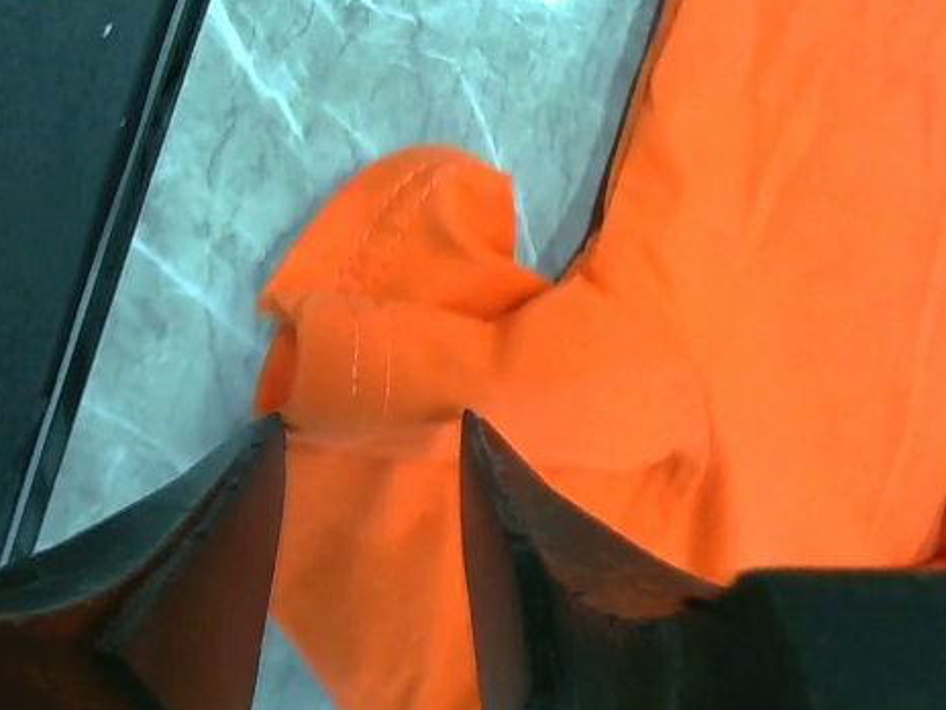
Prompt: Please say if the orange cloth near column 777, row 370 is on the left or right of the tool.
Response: Right.

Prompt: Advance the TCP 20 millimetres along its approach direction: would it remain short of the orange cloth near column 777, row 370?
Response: Yes.

